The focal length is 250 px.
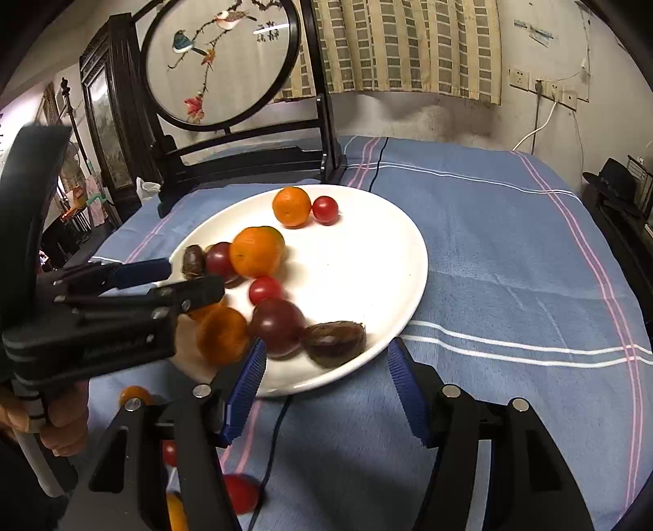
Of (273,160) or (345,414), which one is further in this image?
(273,160)

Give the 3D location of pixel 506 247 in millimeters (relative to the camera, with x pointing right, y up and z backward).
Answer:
(198, 34, -226)

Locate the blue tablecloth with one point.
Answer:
[490,262]

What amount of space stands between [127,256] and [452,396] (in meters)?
0.462

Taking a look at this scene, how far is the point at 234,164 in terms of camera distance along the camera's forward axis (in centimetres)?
38.5

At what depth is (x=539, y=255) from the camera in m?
0.208

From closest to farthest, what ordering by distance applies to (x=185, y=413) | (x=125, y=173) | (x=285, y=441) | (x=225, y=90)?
(x=185, y=413) < (x=285, y=441) < (x=225, y=90) < (x=125, y=173)

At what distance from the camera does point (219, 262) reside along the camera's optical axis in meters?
0.210

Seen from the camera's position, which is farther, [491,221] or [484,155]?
[484,155]

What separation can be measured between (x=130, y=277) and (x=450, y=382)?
0.243m

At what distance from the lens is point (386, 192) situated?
0.333 metres

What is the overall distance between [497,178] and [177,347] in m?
0.498

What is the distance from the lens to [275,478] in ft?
0.385

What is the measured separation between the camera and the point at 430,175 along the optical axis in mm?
357

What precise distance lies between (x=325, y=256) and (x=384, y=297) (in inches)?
3.10

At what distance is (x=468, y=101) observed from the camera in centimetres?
65.8

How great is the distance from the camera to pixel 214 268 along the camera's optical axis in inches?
8.26

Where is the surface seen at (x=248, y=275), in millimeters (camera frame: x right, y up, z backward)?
(-64, 2, -198)
